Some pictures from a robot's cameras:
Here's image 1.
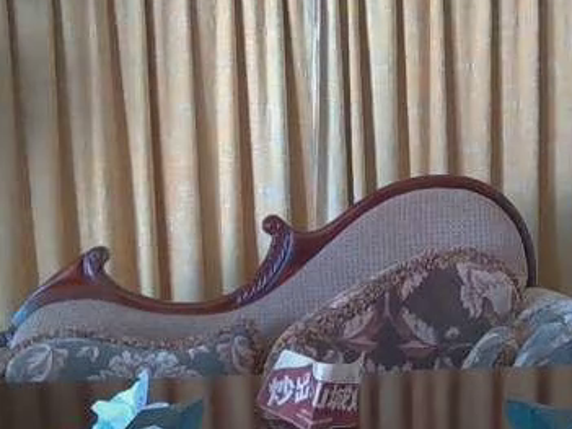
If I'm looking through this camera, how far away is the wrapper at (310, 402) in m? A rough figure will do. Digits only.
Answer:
0.6
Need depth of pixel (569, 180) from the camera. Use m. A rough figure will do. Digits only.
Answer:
2.5
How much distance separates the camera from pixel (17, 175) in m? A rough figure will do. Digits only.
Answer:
2.6
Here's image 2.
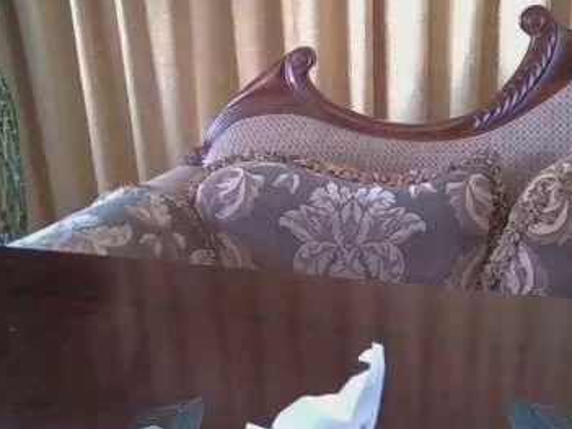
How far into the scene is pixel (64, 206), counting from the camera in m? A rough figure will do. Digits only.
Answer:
2.7
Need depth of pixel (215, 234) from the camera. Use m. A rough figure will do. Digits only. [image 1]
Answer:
2.6
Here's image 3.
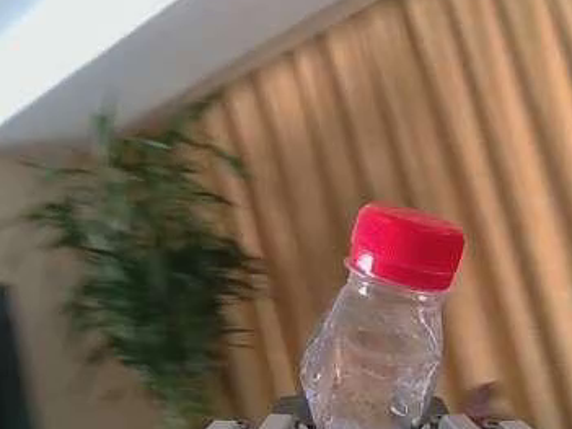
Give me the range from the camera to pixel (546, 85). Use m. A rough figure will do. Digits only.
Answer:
2.2
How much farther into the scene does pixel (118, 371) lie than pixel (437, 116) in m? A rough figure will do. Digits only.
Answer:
0.5
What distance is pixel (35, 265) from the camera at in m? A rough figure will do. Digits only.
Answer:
2.9
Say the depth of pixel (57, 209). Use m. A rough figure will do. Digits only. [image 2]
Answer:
2.7
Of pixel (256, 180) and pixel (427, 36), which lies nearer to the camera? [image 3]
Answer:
pixel (427, 36)
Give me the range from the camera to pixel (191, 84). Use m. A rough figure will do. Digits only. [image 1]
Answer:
2.5
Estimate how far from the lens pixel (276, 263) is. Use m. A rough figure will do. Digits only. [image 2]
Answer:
1.4
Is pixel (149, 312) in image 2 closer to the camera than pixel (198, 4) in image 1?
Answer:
Yep.
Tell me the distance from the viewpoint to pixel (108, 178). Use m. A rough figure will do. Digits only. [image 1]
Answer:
2.6
